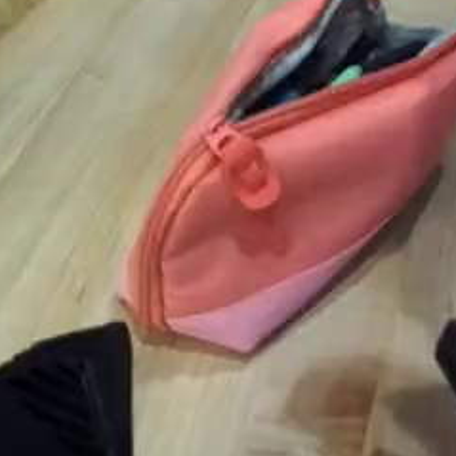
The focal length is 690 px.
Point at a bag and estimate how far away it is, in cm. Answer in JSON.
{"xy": [300, 170], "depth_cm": 28.4}
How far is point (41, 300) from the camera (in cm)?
35.2
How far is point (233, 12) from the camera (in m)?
0.494
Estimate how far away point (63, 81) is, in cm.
46.5
